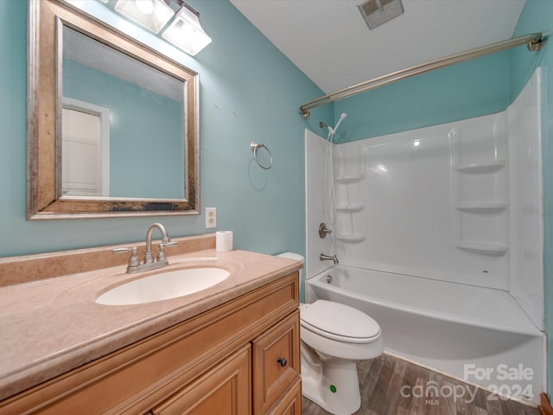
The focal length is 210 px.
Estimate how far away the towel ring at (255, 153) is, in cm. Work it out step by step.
Opposite edges: (258, 143), (267, 170)
True size ≈ 19.1 cm
Size in pixels = √((267 - 258)² + (170 - 143)²) = 28 px
Depth = focal length · true size / size in pixels = 210 · 19.1 / 28 = 143.3 cm
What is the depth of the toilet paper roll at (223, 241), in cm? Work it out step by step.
Opposite edges: (224, 230), (224, 252)
True size ≈ 11.0 cm
Size in pixels = 252 - 230 = 22 px
Depth = focal length · true size / size in pixels = 210 · 11.0 / 22 = 105.0 cm
